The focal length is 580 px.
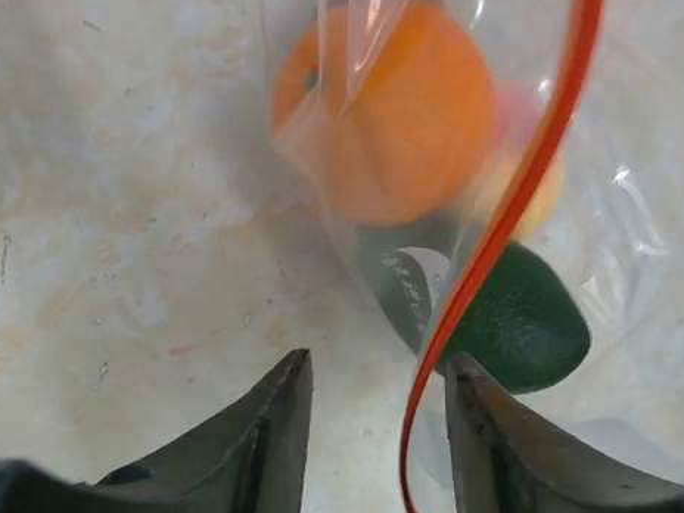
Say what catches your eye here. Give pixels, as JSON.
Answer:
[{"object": "orange fruit", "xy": [384, 115]}, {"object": "zipper", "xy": [518, 189]}]

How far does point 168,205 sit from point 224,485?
0.20 m

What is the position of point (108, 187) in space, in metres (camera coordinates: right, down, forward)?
(-0.096, -0.028, 0.244)

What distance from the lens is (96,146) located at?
0.804 feet

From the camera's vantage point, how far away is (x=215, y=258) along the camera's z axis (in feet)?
0.83

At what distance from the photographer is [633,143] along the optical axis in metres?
0.36

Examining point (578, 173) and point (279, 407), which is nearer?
point (279, 407)

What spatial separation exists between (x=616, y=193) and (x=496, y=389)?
28.3cm

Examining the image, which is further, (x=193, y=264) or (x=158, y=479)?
(x=193, y=264)

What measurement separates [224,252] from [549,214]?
18.5 cm

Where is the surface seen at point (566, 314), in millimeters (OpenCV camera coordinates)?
(76, 20, 189)

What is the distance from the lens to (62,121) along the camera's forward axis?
0.24m

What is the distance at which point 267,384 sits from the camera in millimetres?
121

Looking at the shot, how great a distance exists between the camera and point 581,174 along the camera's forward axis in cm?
34.1

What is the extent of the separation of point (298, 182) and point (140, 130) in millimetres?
71

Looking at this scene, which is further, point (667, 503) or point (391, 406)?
point (391, 406)

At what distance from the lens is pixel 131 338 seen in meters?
0.24

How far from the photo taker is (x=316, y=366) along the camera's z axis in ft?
0.86
